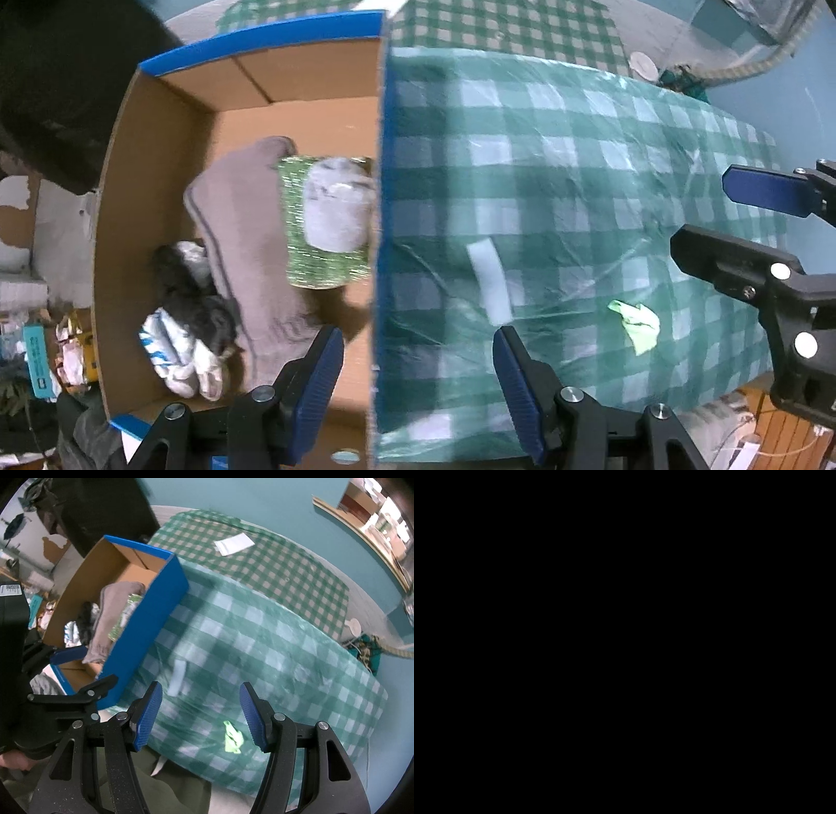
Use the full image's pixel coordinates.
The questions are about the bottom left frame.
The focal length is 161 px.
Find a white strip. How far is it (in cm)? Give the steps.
Location: (178, 677)
Edge pixels: (172, 696), (182, 660)
Apparent size = sqrt((182 - 172)^2 + (696 - 660)^2) = 37 px
Real size: about 6.8 cm
Depth = focal length * real size / apparent size = 161 * 6.8 / 37 = 29.6 cm
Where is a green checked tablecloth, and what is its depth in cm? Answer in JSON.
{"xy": [284, 645], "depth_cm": 27.3}
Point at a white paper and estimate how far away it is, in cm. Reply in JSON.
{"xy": [234, 543], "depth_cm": 68.7}
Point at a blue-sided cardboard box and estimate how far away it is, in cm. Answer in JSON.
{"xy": [152, 617], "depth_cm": 25.4}
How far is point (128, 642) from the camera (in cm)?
22.9
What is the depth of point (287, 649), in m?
0.27
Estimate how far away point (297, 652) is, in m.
0.27
